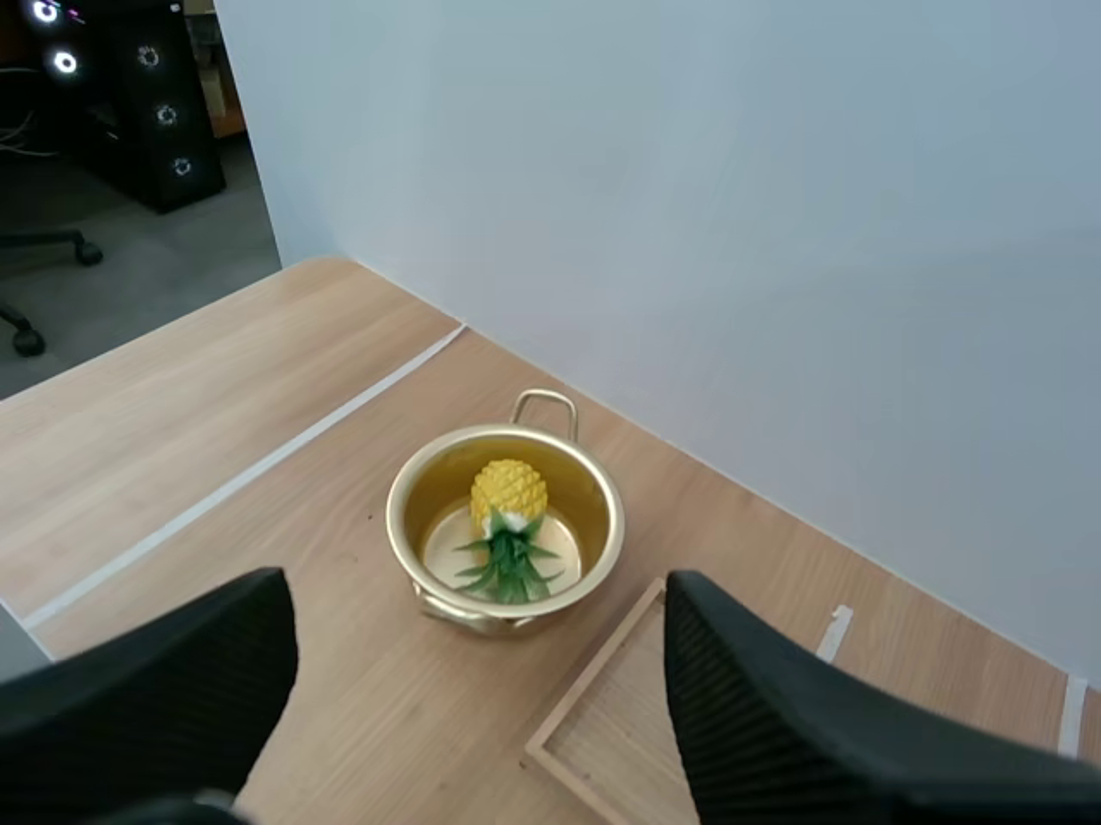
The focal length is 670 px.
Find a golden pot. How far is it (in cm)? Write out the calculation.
Position in the image: (430, 494)
Endpoints: (404, 569), (605, 471)
Size in the image = √((605 - 404)² + (569 - 471)²) = 224 px
True size ≈ 16.2 cm
Depth = focal length × true size / size in the image = 670 × 16.2 / 224 = 48.5 cm
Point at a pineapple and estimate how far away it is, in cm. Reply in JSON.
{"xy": [510, 490], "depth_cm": 49.5}
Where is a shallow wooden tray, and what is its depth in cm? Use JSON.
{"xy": [606, 743], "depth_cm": 42.4}
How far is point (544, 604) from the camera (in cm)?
42.0
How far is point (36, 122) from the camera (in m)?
2.18
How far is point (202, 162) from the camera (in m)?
2.07
